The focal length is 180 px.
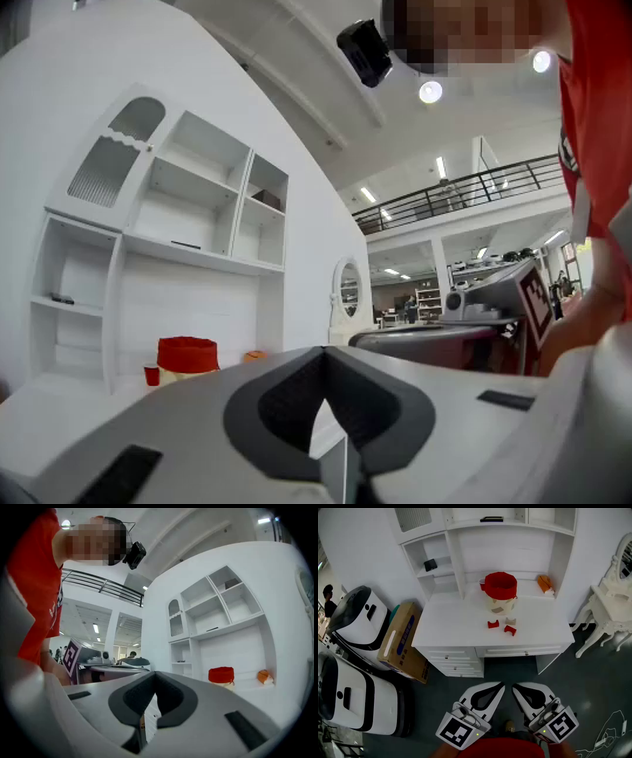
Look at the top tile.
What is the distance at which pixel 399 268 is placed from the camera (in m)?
5.595

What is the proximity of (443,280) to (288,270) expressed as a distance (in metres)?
3.191

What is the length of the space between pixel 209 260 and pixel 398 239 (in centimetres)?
368.8

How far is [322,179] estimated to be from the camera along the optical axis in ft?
5.976

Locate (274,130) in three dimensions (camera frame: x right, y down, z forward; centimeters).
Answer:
(-34.8, -107.2, 136.9)

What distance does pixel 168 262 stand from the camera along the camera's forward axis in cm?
62.9

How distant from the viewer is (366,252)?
2.428m

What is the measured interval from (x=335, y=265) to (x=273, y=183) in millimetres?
957

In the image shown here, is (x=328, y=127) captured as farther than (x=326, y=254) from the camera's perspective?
Yes

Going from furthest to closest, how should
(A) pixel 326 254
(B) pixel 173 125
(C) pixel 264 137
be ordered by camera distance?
(A) pixel 326 254, (C) pixel 264 137, (B) pixel 173 125

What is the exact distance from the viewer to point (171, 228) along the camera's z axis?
66.1 centimetres

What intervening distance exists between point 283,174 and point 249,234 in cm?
40.8

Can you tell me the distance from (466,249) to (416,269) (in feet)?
5.978

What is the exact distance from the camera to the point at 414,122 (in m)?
3.183

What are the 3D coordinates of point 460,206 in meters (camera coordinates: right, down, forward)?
(2.951, -0.975, 3.044)

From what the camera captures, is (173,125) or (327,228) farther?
(327,228)

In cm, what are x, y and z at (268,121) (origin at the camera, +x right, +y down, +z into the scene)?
(-40.3, -114.3, 131.8)

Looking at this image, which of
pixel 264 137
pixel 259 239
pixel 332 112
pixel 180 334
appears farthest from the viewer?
pixel 332 112

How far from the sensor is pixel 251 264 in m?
0.732

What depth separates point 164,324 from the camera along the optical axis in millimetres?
564

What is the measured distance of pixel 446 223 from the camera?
3038 millimetres

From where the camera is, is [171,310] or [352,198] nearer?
[171,310]

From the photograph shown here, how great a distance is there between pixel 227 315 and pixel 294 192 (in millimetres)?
1046
